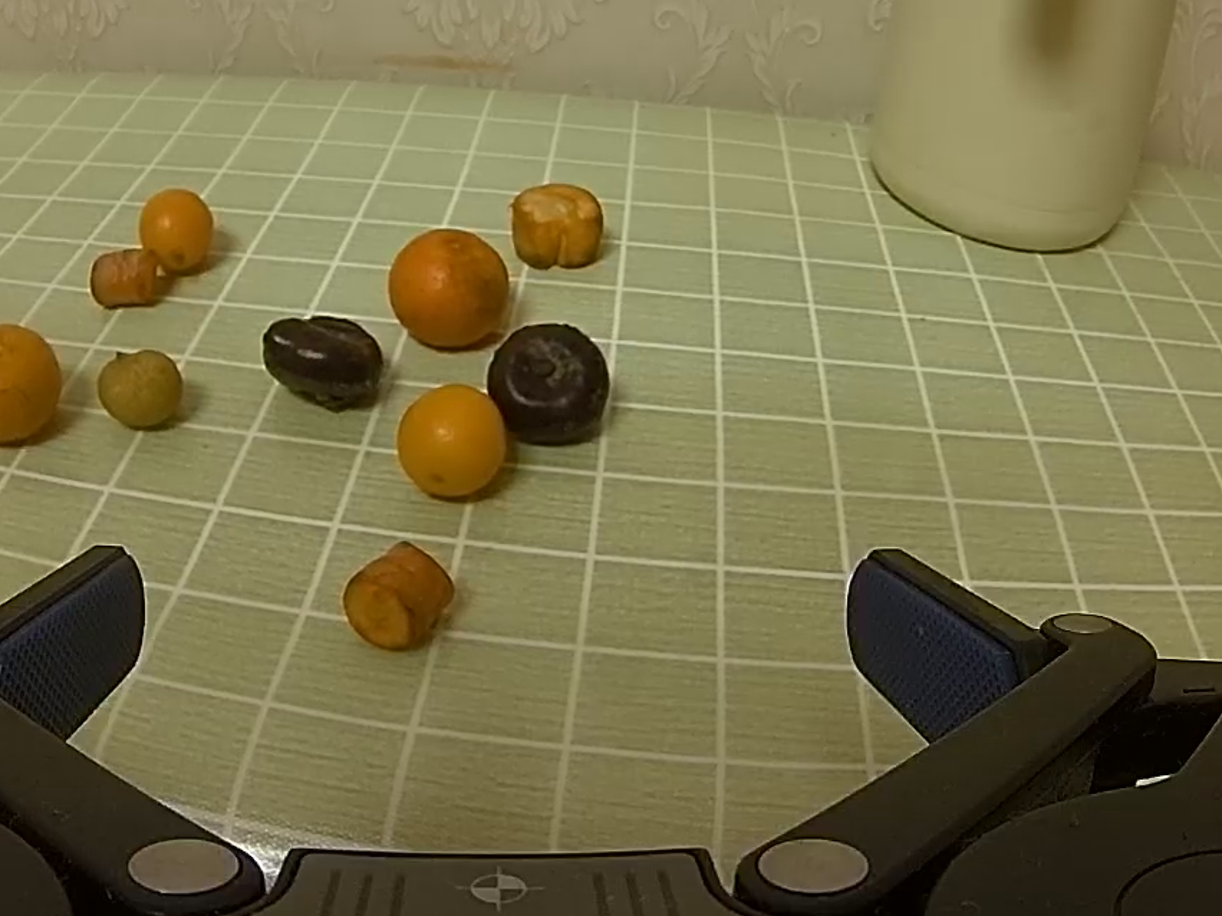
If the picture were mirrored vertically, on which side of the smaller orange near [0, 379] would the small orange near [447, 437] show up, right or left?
right
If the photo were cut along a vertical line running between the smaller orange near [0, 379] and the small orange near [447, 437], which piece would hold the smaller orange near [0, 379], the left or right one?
left
